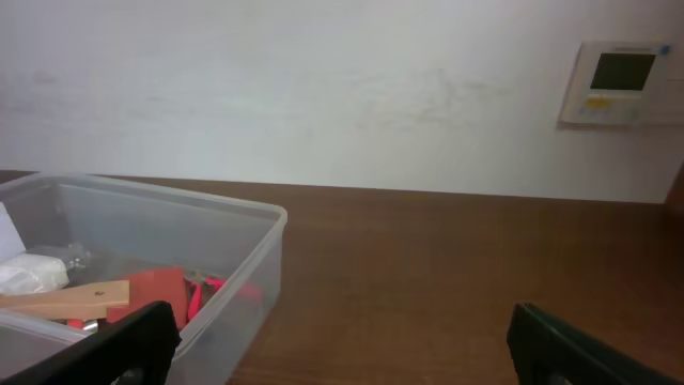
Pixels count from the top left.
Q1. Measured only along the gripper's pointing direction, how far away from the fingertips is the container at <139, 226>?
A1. 272 millimetres in the pointing direction.

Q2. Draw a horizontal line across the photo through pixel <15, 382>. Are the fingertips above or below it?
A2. The fingertips appear above pixel <15, 382> in the photo.

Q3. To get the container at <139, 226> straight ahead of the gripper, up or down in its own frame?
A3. Move down.

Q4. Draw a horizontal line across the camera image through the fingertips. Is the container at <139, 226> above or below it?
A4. In the camera image, the container at <139, 226> is above the fingertips.

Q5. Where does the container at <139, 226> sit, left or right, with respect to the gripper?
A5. Left, judging by the image.

